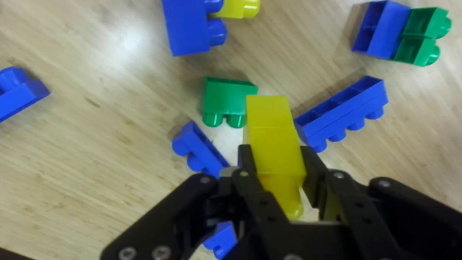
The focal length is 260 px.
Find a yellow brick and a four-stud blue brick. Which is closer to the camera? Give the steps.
Yellow brick: pixel (272, 143), depth ≈ 16.1 cm
Four-stud blue brick: pixel (344, 113), depth ≈ 35.8 cm
Depths: 16.1 < 35.8
Closer to the camera: yellow brick
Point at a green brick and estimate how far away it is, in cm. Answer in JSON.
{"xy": [228, 98], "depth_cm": 31.4}
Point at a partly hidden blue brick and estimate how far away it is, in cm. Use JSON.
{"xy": [202, 151], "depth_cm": 33.1}
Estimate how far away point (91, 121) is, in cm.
32.2
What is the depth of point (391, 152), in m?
0.451
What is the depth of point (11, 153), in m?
0.317
